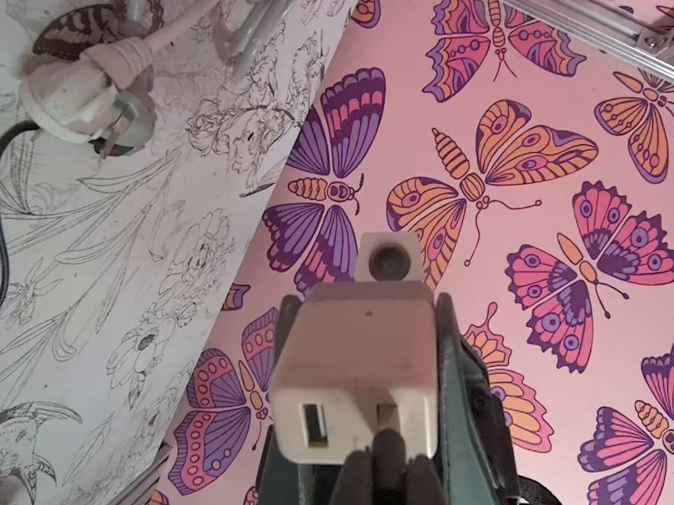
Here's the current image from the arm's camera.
Operator: I need to know which is nearer the camera, the spot at pixel (x=9, y=408) or the spot at pixel (x=460, y=340).
Robot: the spot at pixel (x=460, y=340)
Operator: Compute the depth of the spot at pixel (x=74, y=1) in camera coordinates. I need it in cm.
Robot: approximately 21.1cm
Operator: Distance of the spot at pixel (x=48, y=19) from camera < 10cm? (Y/N)
Robot: N
Operator: the depth at the spot at pixel (x=420, y=167), in cm?
Robot: approximately 61.3cm
Operator: Next: the spot at pixel (x=353, y=285) or the spot at pixel (x=618, y=153), which is closer to the camera?
Robot: the spot at pixel (x=353, y=285)
